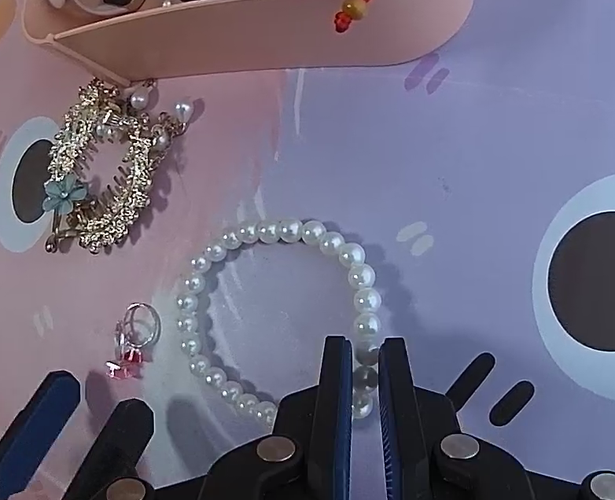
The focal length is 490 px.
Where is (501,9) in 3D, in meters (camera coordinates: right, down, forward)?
(0.063, -0.080, 0.138)

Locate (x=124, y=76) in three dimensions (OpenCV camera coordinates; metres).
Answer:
(-0.078, -0.071, 0.184)

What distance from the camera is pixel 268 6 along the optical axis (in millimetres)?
121

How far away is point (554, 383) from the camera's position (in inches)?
4.82

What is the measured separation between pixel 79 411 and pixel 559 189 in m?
0.205

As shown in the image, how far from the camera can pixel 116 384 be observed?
0.591 ft

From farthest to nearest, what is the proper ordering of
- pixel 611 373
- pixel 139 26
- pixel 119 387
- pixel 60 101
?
pixel 60 101 > pixel 119 387 > pixel 139 26 > pixel 611 373

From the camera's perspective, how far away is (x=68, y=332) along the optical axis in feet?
0.634

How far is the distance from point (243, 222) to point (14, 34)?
22.3 cm

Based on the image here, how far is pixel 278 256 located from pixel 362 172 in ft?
0.126

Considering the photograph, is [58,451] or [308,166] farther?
[58,451]

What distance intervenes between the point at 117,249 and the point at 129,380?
5.2cm

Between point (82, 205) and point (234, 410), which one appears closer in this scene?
point (234, 410)

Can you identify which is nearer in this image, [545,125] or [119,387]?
[545,125]

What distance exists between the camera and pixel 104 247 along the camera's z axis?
7.40 inches

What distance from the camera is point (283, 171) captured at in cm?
16.0

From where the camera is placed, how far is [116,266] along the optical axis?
184mm

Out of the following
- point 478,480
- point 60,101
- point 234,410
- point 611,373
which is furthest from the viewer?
point 60,101

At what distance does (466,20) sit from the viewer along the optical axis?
0.142 m

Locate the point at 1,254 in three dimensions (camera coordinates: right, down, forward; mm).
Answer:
(-162, 3, 219)

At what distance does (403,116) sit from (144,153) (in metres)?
0.096

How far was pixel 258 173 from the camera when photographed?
164 millimetres
